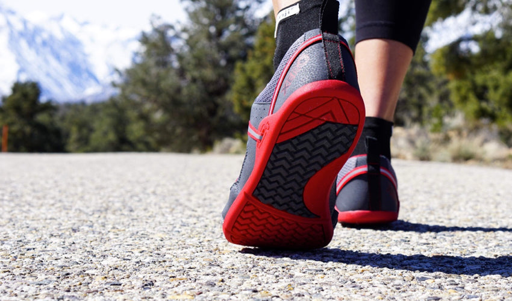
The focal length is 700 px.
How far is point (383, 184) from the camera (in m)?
0.758
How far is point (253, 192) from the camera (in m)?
0.600
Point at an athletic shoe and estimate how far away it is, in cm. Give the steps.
Location: (296, 148)
Opposite edges: (265, 246), (332, 35)
Size in the image = sqrt((332 - 265)^2 + (246 - 35)^2) = 221 px
True size: about 18.9 cm
Depth = focal length * true size / size in the image = 700 * 18.9 / 221 = 59.9 cm
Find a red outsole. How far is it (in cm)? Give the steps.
Location: (317, 188)
Opposite edges: (262, 246), (335, 80)
Size in the image = sqrt((335 - 262)^2 + (246 - 80)^2) = 181 px
True size: about 15.6 cm
Depth = focal length * true size / size in the image = 700 * 15.6 / 181 = 60.3 cm
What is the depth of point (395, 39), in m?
0.775
